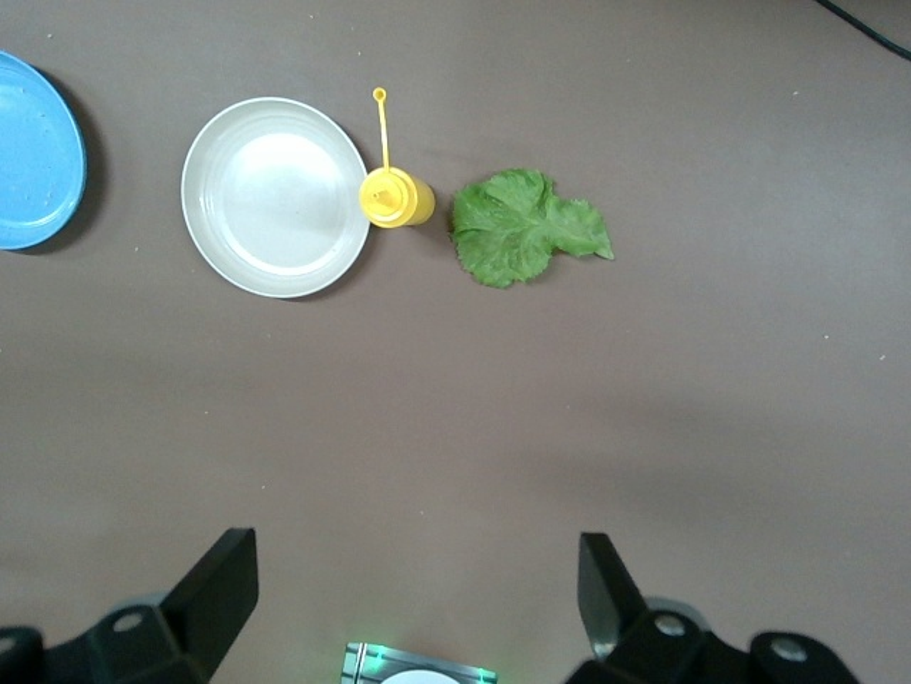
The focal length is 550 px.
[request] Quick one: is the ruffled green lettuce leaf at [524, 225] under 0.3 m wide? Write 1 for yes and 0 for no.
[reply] 1
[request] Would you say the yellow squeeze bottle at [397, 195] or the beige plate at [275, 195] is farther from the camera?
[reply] beige plate
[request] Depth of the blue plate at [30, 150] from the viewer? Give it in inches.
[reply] 22.7
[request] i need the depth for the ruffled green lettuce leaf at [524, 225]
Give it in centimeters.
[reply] 56.4
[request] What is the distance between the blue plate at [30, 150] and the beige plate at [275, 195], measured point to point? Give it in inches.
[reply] 10.4
